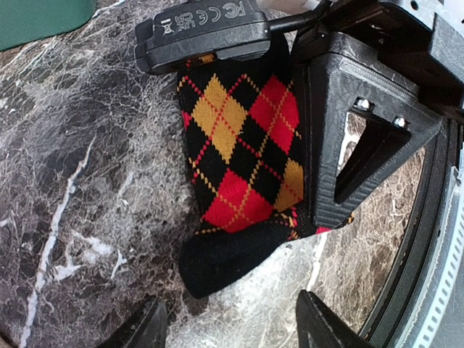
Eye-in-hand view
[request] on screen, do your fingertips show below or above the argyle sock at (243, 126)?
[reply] below
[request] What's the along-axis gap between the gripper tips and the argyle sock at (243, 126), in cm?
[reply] 8.8
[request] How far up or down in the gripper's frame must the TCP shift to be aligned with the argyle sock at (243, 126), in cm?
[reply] up 5.3
